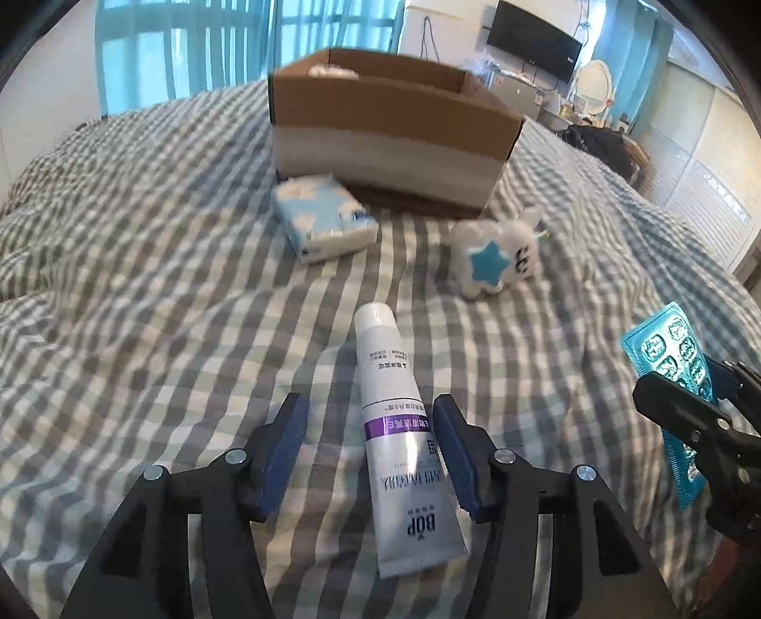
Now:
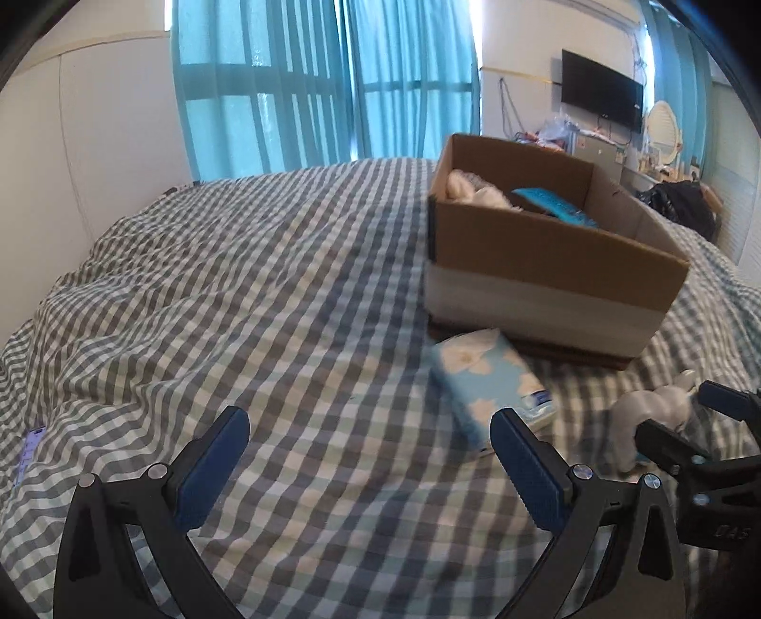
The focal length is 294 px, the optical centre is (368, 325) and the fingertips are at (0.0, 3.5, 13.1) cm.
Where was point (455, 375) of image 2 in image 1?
[284, 202]
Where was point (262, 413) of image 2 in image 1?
[137, 254]
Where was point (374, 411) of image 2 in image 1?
[222, 240]
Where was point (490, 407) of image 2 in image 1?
[309, 219]
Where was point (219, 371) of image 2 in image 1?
[109, 230]
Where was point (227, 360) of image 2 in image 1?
[115, 221]
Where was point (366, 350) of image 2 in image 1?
[225, 205]
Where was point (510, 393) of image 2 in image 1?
[331, 211]
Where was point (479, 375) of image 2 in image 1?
[306, 201]
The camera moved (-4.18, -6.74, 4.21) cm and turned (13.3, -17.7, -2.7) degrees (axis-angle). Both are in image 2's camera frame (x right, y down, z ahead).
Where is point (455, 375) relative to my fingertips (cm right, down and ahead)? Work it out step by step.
Match in image 1: (284, 202)
Lens distortion: too large to triangulate
Estimated depth: about 15.6 cm
Right of the camera: about 4.8 cm
Down from the camera: about 2.7 cm
Offset = (right, down, depth) - fingertips = (4.8, 2.7, 15.6) - (0.0, 3.5, 13.1) = (4.8, -0.8, 2.5) cm
Would the fingertips close on that exact spot? no
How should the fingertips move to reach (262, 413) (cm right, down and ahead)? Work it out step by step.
Match in image 1: (137, 254)
Lens distortion: too large to triangulate
Estimated depth: about 16.4 cm
Right of the camera: about -6.4 cm
Down from the camera: about 5.3 cm
Offset = (right, down, depth) - fingertips = (-6.4, 5.3, 16.4) - (0.0, 3.5, 13.1) = (-6.4, 1.8, 3.3) cm
Would the fingertips close on that exact spot? no
